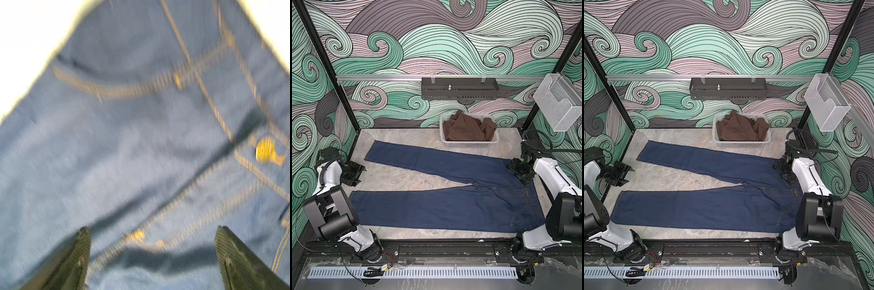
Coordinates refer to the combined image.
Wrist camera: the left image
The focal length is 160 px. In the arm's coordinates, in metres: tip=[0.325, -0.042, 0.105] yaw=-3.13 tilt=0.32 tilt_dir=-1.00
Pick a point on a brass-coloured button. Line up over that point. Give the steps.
Brass-coloured button: pixel (264, 150)
Where the gripper would land: (163, 172)
Gap right in the picture ≈ 0.102 m
Gap up in the picture ≈ 0.031 m
Picture right, in the arm's axes = (cos(yaw), sin(yaw)) = (cos(-3.13), sin(-3.13)) = (-1.000, -0.012)
Picture up, in the arm's axes = (-sin(yaw), cos(yaw)) = (0.012, -1.000)
Move = gap right × picture right + gap up × picture up = 0.102 × (-1.000, -0.012) + 0.031 × (0.012, -1.000) = (-0.102, -0.032) m
Goal = tip + move = (0.325, -0.042) + (-0.102, -0.032) = (0.223, -0.074) m
Length of the move = √((-0.102)² + (-0.032)²) = 0.107 m
Lined up already (within 0.02 m)? 0.107 ≥ 0.02, so no
